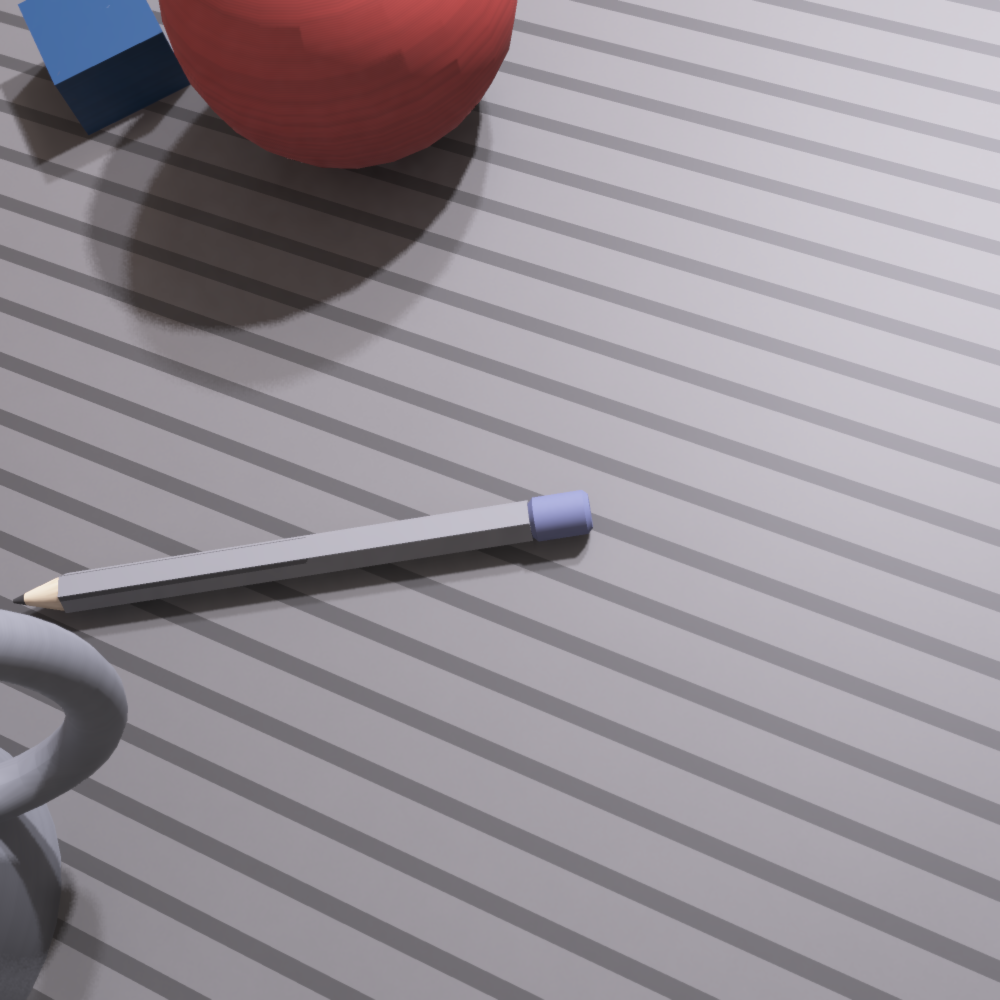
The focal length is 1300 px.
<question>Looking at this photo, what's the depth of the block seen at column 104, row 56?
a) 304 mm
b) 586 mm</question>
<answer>a)</answer>
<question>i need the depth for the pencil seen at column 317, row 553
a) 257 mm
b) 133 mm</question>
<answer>a)</answer>
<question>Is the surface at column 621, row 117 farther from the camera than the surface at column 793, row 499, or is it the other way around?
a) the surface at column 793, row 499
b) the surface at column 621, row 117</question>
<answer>b)</answer>
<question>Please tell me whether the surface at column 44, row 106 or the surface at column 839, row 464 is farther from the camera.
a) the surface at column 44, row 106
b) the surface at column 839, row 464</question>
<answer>a)</answer>
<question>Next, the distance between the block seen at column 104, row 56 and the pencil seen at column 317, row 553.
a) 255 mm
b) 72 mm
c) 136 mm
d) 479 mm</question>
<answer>c)</answer>
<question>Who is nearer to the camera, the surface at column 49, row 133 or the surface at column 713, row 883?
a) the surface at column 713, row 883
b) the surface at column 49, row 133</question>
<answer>a)</answer>
